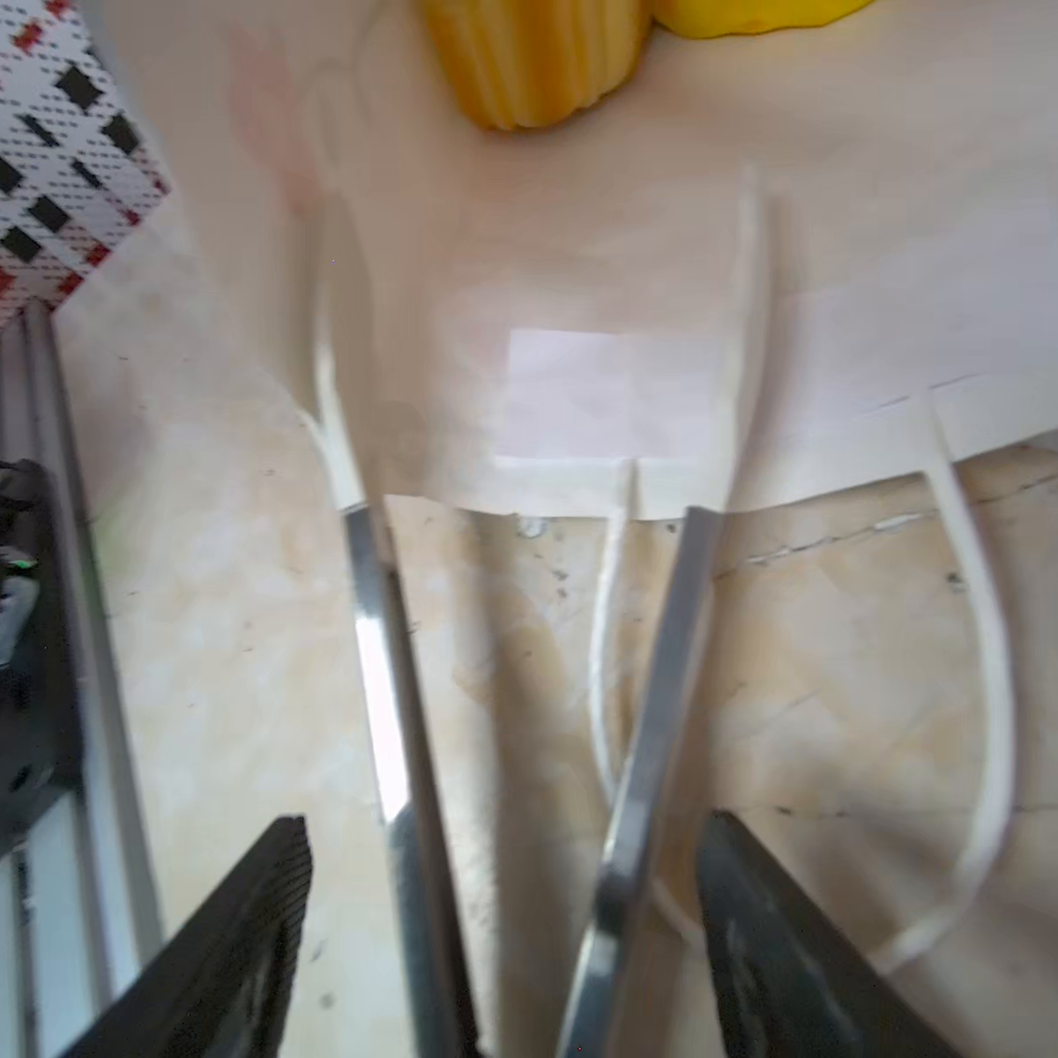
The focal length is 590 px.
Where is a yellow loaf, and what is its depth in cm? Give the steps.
Location: (532, 56)
Opposite edges: (443, 64), (634, 64)
Apparent span = 634 - 443 = 191 px
Real span: about 7.1 cm
Depth = focal length * real span / apparent span = 590 * 7.1 / 191 = 21.9 cm
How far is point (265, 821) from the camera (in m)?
0.172
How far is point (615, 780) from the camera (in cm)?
13.5
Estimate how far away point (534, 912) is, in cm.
13.1
